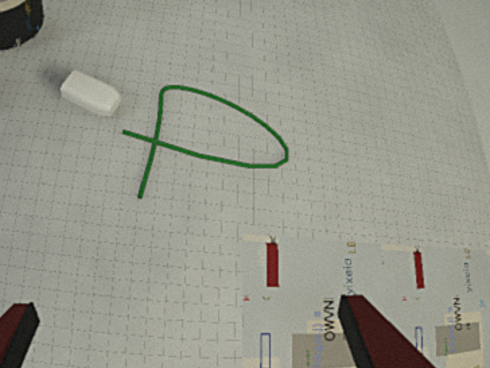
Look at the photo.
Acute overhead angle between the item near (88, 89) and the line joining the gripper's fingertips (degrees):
26
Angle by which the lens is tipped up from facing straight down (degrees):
28
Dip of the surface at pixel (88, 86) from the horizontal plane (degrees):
0
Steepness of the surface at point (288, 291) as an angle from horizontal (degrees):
0
